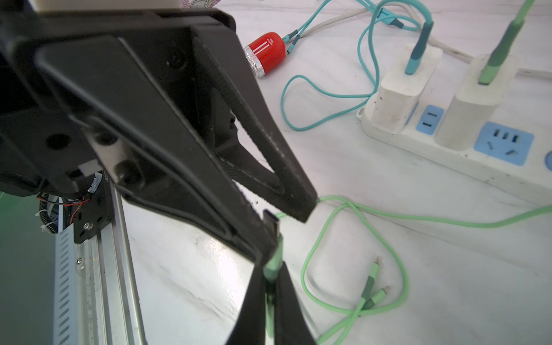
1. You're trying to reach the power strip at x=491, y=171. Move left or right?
Right
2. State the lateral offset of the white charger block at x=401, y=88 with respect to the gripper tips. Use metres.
0.111 metres right
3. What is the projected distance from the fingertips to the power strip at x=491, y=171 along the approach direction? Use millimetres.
Approx. 91 millimetres
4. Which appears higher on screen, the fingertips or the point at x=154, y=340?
The fingertips
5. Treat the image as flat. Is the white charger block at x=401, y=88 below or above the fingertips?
Above
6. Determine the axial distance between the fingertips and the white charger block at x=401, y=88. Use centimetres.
Approx. 11.3 centimetres
